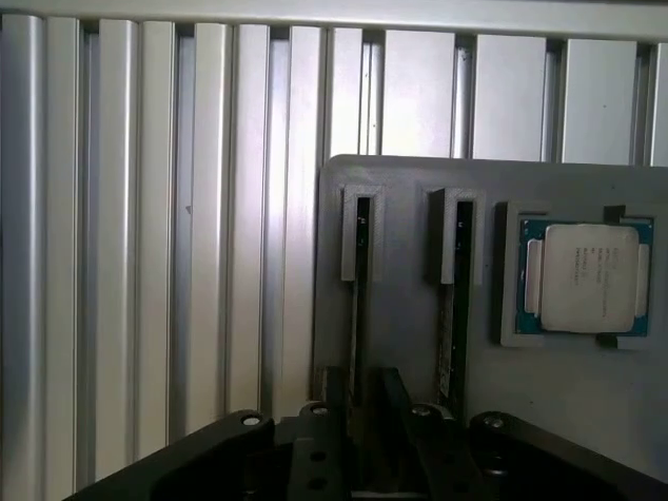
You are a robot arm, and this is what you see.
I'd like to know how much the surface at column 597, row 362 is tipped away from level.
0°.
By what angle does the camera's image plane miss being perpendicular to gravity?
2°.
